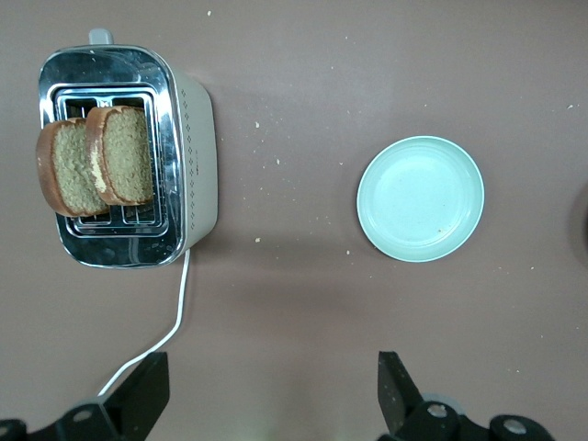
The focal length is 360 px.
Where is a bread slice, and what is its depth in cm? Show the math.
Location: (70, 193)
Endpoints: (54, 122), (79, 215)
Size in the image = √((79 − 54)² + (215 − 122)²) = 96 px
Physical size ≈ 9.6 cm
Distance = focal length × physical size / size in the image = 360 × 9.6 / 96 = 36.0 cm
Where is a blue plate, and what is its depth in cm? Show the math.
Location: (421, 187)
Endpoints: (357, 198), (483, 198)
Size in the image = 483 − 357 = 126 px
Physical size ≈ 19.7 cm
Distance = focal length × physical size / size in the image = 360 × 19.7 / 126 = 56.3 cm
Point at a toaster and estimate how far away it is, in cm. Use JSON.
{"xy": [103, 73], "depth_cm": 37.3}
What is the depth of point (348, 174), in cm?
56.8
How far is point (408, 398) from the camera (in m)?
0.114
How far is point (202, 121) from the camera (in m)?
0.482
